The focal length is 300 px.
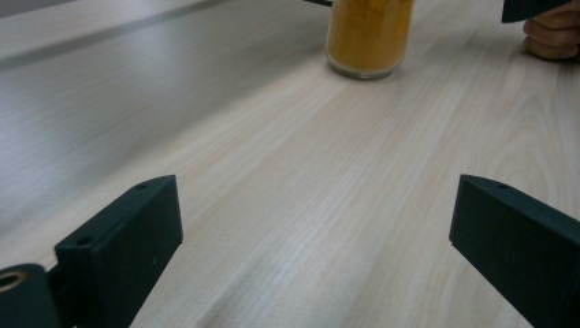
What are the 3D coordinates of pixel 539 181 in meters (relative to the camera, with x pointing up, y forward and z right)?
(-0.013, 0.223, 0.189)

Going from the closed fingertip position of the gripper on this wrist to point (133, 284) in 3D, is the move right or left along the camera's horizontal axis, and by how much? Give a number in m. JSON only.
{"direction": "left", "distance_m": 0.046}

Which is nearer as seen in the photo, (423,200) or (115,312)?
(115,312)

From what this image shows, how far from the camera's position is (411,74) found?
35.0 cm

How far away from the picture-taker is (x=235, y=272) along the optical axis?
16.6 cm

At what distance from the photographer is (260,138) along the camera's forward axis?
0.839 feet

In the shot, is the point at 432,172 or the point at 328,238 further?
the point at 432,172

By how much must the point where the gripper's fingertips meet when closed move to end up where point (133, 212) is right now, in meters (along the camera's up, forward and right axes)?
(-0.004, -0.045, -0.046)

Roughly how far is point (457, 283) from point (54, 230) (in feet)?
0.798

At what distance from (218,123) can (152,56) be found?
0.175 metres

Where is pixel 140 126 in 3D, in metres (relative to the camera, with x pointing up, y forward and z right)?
(0.034, 0.266, -0.135)

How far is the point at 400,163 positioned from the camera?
9.30 inches

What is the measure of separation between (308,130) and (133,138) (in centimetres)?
15.1

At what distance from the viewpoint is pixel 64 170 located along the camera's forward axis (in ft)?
0.734

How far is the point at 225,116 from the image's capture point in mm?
279

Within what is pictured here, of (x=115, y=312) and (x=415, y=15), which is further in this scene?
(x=415, y=15)

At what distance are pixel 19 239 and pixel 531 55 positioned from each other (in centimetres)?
56.9

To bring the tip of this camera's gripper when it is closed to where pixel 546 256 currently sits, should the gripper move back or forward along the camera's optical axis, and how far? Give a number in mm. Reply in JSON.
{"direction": "back", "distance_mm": 48}

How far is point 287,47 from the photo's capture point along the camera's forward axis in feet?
1.313

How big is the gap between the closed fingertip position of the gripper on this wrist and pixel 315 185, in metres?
0.104

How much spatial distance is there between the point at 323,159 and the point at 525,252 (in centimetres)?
17.2

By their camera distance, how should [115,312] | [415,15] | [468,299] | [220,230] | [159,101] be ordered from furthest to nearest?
[415,15]
[159,101]
[220,230]
[468,299]
[115,312]

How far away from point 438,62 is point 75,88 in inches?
16.75

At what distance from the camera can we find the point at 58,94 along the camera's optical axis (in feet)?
0.986

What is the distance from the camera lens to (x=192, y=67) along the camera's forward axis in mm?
351

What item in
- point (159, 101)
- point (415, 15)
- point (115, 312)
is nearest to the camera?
point (115, 312)

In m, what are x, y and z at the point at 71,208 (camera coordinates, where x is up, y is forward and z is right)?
(-0.030, 0.198, -0.147)
